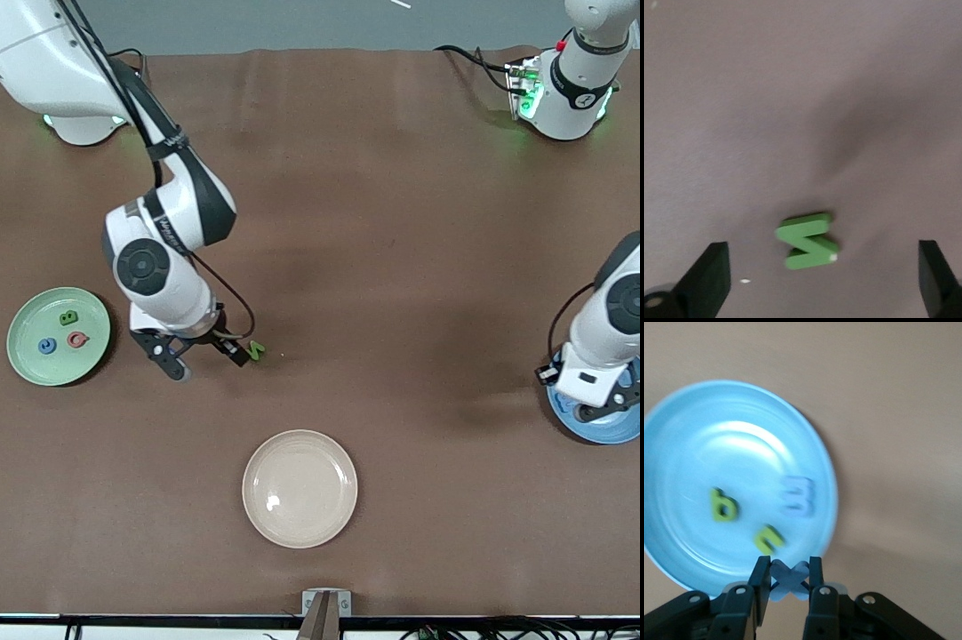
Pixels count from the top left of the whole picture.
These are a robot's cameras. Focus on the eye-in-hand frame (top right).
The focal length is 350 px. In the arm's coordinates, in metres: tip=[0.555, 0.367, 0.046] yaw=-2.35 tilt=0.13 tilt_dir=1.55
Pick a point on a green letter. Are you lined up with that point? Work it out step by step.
Green letter: pixel (807, 242)
Where the gripper would land: (836, 202)
Gap right in the image ≈ -0.017 m
Gap up in the image ≈ -0.023 m
Image right, in the arm's axes = (cos(yaw), sin(yaw)) = (cos(-2.35), sin(-2.35)) = (-0.703, -0.711)
Image up, in the arm's axes = (-sin(yaw), cos(yaw)) = (0.711, -0.703)
Move = gap right × image right + gap up × image up = -0.017 × (-0.703, -0.711) + (-0.023) × (0.711, -0.703) = (-0.004, 0.028) m
Target = tip + move = (0.555, 0.367) + (-0.004, 0.028) = (0.551, 0.395) m
Length of the move = √((-0.004)² + 0.028²) = 0.028 m
Lined up (within 0.02 m)? 0.028 ≥ 0.02, so no
